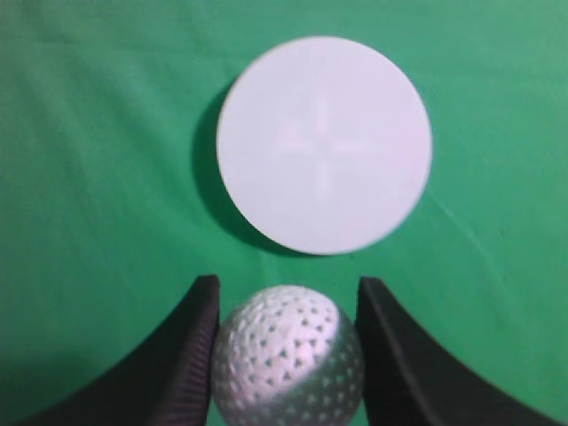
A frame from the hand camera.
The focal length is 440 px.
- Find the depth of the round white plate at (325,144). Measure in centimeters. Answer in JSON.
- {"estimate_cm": 24.8}
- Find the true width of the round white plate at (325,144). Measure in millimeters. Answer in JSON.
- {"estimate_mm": 121}
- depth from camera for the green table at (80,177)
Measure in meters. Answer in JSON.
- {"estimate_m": 0.285}
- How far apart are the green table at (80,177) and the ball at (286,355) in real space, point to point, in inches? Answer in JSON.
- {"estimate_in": 9.4}
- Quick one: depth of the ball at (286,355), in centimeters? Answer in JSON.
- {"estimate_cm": 9.4}
